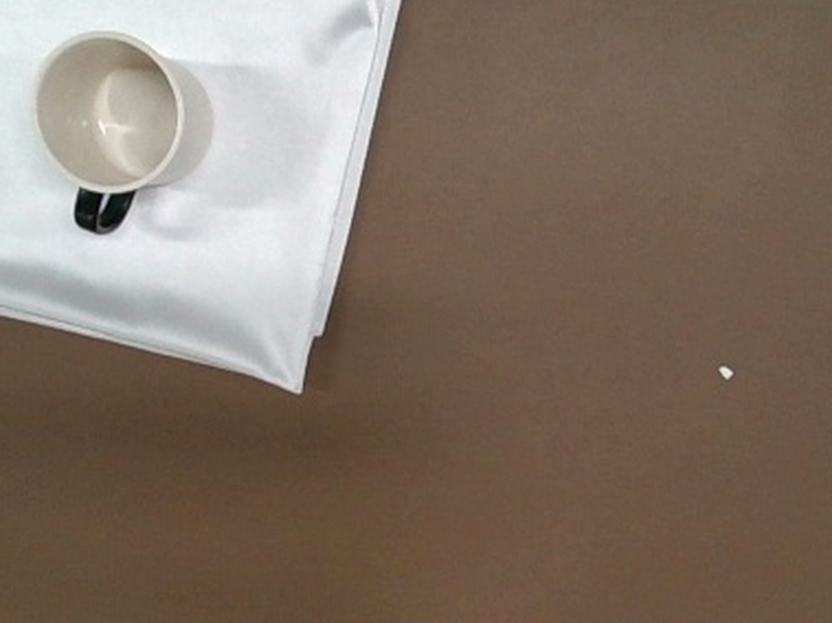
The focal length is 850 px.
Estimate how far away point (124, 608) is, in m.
0.662
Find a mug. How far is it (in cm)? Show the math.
Location: (121, 108)
Opposite edges: (49, 151), (205, 90)
Size in pixels = √((205 - 49)² + (151 - 90)²) = 168 px
Physical size ≈ 10.8 cm
Depth = focal length · physical size / size in pixels = 850 · 10.8 / 168 = 54.6 cm
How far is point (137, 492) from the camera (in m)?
0.645
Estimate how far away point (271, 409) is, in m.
0.631
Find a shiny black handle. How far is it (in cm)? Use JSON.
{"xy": [102, 211], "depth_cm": 56.0}
